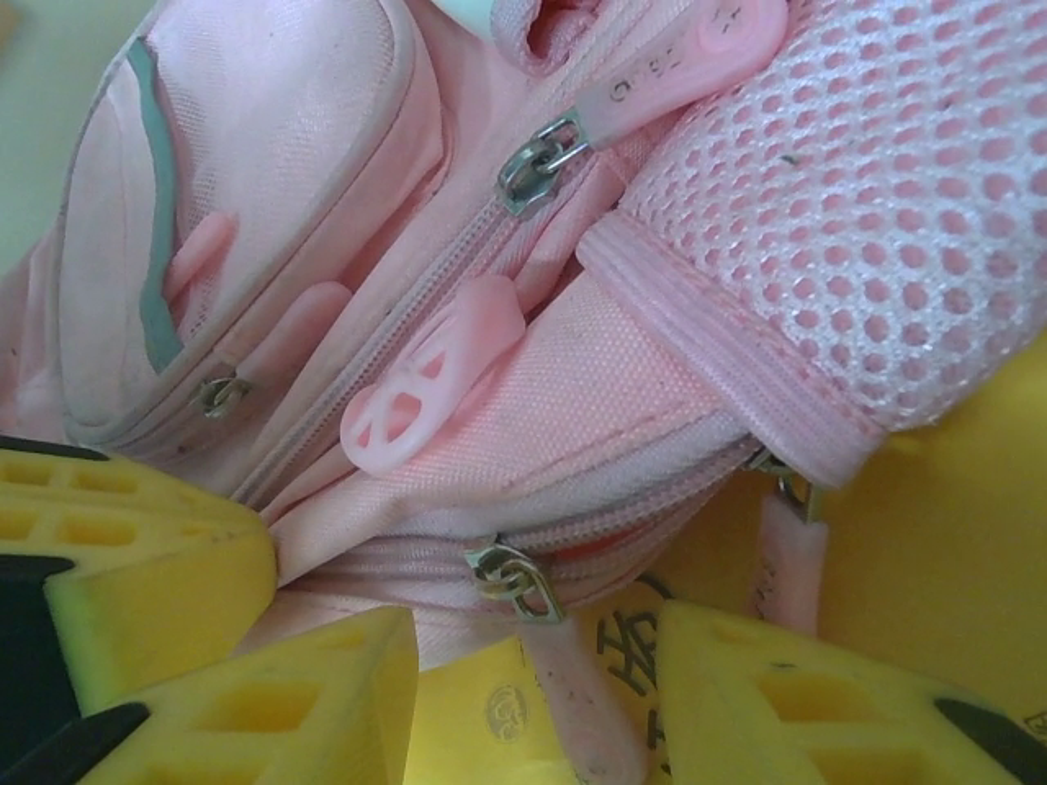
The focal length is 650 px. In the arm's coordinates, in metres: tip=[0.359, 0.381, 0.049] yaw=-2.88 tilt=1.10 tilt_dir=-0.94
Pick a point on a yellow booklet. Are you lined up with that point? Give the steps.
Yellow booklet: at (966, 542)
Spot straight below the gripper: (603, 652)
Error right in the image ≈ 0.054 m
Error up in the image ≈ 0.007 m
Image right, in the arm's axes = (cos(yaw), sin(yaw)) = (cos(-2.88), sin(-2.88)) = (-0.966, -0.259)
Image up, in the arm's axes = (-sin(yaw), cos(yaw)) = (0.259, -0.966)
Move = error right × image right + error up × image up = 0.054 × (-0.966, -0.259) + 0.007 × (0.259, -0.966) = (-0.050, -0.021) m
Target = tip + move = (0.359, 0.381) + (-0.050, -0.021) = (0.309, 0.360) m
Distance to move = √((-0.050)² + (-0.021)²) = 0.054 m
Lined up (within 0.02 m)? 0.054 ≥ 0.02, so no
